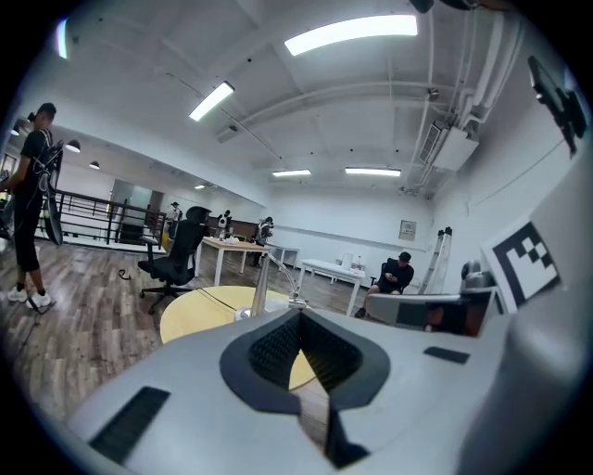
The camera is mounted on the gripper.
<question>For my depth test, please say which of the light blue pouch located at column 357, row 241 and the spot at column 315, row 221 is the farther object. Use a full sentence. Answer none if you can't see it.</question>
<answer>none</answer>
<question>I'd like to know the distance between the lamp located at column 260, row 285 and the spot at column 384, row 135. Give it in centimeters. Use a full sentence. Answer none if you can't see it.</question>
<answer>As the crow flies, the lamp located at column 260, row 285 to the spot at column 384, row 135 is 340 cm.</answer>
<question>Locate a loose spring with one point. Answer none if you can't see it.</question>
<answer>none</answer>
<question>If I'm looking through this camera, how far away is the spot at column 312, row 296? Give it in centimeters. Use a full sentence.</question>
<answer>From where the picture was taken, the spot at column 312, row 296 is about 271 cm away.</answer>
